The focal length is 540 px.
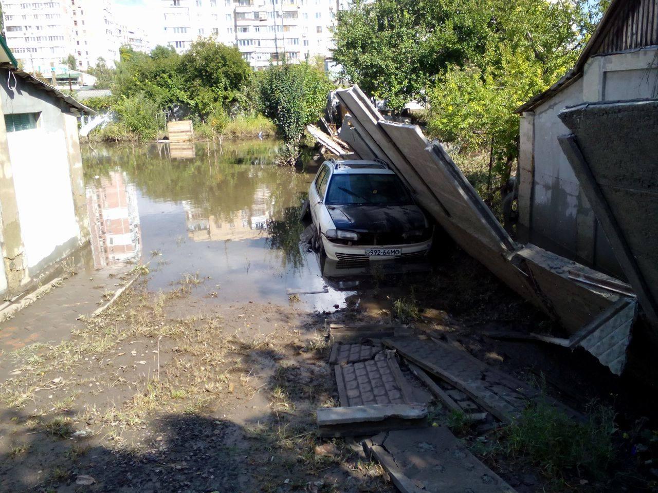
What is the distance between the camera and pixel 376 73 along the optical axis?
66.2 ft

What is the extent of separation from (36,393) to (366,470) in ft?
11.1

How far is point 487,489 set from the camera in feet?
11.5

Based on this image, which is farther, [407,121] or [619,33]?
[407,121]

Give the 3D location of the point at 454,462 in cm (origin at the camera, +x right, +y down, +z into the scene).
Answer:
(89, 153, 382)

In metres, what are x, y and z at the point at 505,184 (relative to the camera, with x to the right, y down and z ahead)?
(3.62, -1.27, 11.03)

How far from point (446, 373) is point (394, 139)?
402cm

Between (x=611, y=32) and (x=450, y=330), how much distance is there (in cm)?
414

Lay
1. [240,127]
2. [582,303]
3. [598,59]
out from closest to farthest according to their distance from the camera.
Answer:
[582,303] < [598,59] < [240,127]

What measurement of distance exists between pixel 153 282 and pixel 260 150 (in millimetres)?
22118

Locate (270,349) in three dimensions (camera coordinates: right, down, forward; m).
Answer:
(-0.68, 1.19, 6.22)

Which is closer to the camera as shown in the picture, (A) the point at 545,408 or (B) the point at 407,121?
(A) the point at 545,408

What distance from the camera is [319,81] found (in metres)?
24.2

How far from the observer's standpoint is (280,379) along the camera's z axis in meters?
5.45

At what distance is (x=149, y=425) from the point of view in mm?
4547

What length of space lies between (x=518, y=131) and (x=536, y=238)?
2.14 meters

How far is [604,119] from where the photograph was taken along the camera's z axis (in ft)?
9.16

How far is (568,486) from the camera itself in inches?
140

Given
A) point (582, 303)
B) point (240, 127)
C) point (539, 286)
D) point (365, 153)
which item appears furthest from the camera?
point (240, 127)

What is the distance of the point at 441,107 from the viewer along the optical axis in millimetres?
12102

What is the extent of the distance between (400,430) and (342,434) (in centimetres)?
46

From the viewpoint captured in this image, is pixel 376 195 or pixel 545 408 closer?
pixel 545 408

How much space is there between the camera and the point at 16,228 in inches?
313
